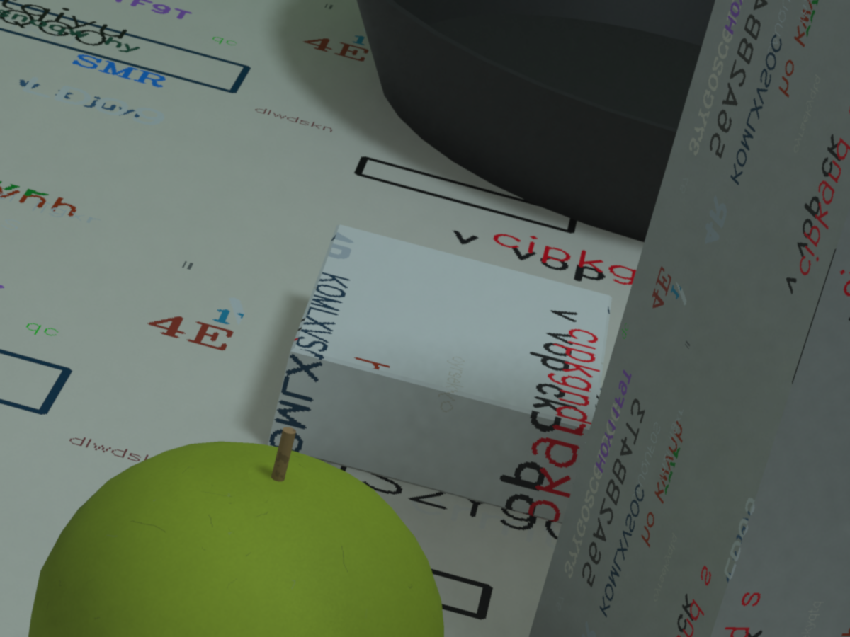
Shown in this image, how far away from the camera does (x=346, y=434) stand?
0.703 meters

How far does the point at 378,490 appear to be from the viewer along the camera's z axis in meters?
0.701

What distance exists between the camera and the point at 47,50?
2.979 ft

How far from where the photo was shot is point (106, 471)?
67.8cm

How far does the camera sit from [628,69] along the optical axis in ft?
3.310

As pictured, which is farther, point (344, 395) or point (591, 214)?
point (591, 214)

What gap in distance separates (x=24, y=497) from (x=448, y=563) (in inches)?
3.89

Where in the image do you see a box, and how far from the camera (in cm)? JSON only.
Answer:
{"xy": [445, 373], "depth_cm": 70.3}

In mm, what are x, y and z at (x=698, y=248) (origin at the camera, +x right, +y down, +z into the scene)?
(55, -14, 589)

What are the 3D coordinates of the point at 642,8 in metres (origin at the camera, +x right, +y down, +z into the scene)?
(0.078, -0.111, 1.052)

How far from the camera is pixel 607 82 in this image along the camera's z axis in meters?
0.992

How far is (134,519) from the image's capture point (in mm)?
531

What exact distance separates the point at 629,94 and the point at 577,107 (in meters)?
0.141

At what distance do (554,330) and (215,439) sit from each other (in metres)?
0.094

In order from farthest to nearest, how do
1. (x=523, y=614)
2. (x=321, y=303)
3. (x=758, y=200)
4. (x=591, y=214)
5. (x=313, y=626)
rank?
(x=591, y=214) > (x=321, y=303) > (x=523, y=614) > (x=758, y=200) > (x=313, y=626)

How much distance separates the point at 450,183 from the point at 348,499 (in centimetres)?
35.3

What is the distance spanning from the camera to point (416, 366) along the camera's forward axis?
703 millimetres

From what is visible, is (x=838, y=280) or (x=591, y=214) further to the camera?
(x=591, y=214)
